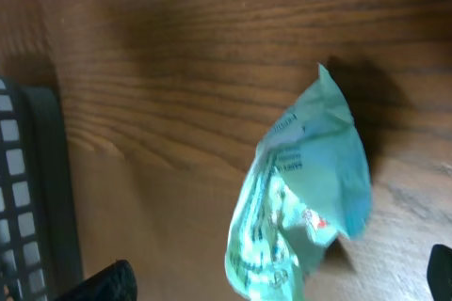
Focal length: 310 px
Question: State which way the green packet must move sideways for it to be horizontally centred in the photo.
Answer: Left

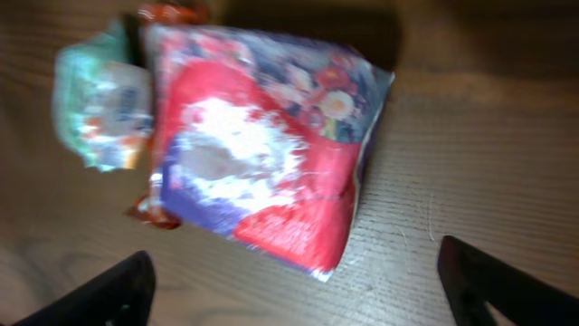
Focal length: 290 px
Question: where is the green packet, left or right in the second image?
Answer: Left

